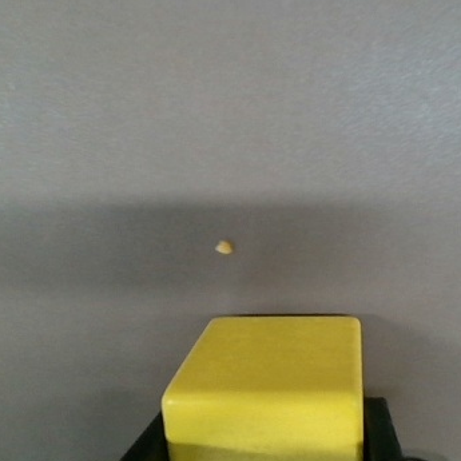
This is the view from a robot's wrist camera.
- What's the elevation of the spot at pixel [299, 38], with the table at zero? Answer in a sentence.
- Its height is 0 millimetres.
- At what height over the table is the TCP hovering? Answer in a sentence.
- The tips are 15 millimetres up.
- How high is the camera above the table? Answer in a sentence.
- It's 169 millimetres up.
